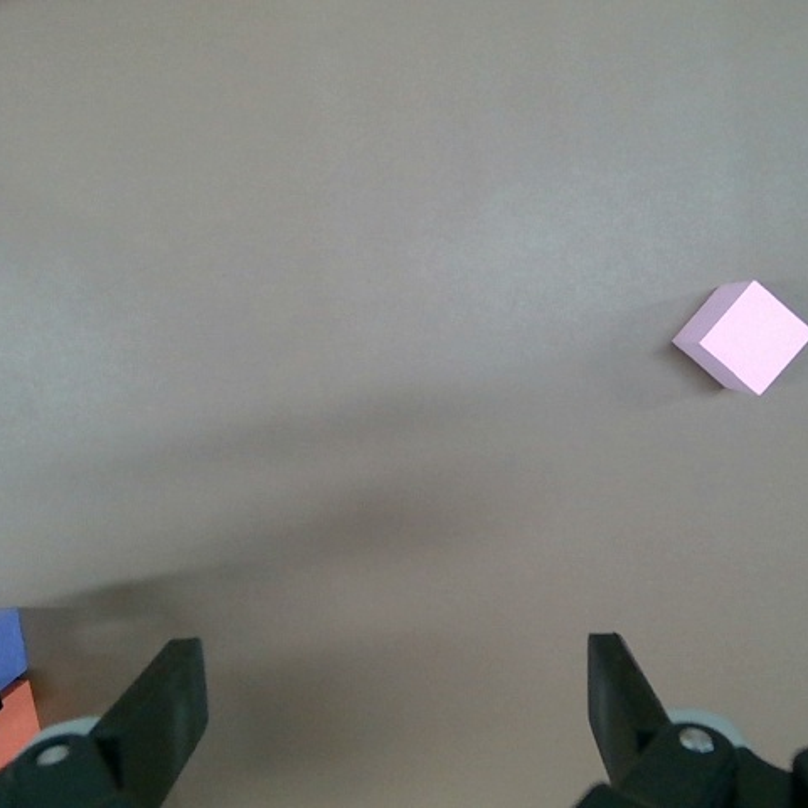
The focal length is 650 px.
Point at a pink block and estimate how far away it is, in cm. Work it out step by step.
Pixel: (743, 337)
Edge pixels: (706, 303), (781, 370)
Size in pixels = sqrt((781 - 706)**2 + (370 - 303)**2) = 101 px
Actual size ~ 7.5 cm
Depth = focal length * actual size / size in pixels = 650 * 7.5 / 101 = 48.3 cm
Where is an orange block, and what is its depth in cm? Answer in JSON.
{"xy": [12, 724], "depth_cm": 57.0}
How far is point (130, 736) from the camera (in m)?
0.114
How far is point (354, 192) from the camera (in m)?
0.529
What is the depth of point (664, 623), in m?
0.563
